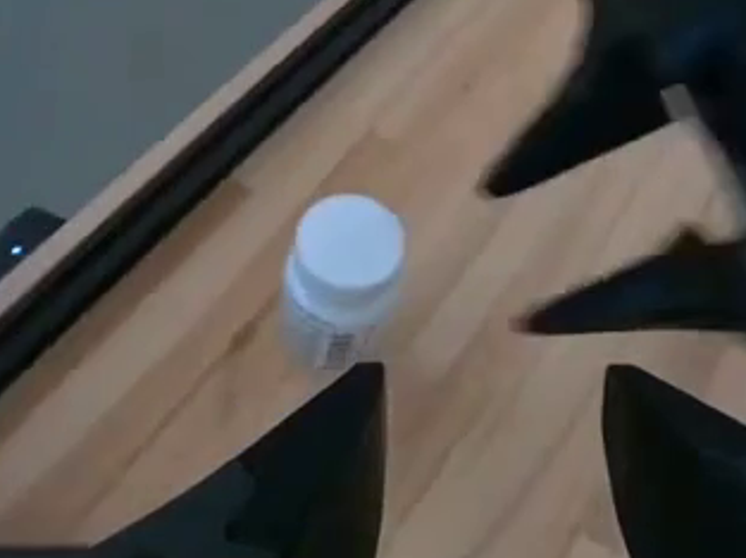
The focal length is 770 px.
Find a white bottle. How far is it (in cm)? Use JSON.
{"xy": [344, 268], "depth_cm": 30.4}
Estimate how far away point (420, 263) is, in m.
0.419
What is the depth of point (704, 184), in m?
0.484
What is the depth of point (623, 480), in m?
0.097
